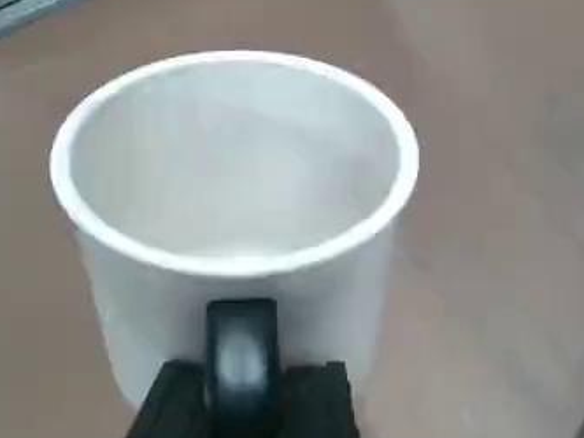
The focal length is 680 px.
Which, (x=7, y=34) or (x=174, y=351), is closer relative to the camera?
(x=174, y=351)

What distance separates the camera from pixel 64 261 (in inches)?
15.33

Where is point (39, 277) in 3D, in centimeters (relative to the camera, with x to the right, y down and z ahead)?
(-14.3, 3.3, 38.6)

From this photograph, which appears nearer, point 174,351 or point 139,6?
point 174,351

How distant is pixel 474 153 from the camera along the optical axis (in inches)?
14.82

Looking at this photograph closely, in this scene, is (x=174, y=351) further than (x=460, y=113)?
No

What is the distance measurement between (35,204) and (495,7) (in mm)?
326

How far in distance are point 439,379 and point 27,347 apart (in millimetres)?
211

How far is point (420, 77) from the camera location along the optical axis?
1.385ft

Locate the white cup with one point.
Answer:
(239, 188)

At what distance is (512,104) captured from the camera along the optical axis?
39.2 cm

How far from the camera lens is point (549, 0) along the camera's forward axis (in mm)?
441

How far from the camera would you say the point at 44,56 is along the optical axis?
1.707ft

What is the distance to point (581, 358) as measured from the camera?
0.30 m

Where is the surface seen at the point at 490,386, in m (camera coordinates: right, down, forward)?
(0.086, 0.072, 0.296)

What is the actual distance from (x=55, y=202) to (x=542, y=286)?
28.7 centimetres

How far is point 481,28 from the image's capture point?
0.44m

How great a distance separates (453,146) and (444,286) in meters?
0.09
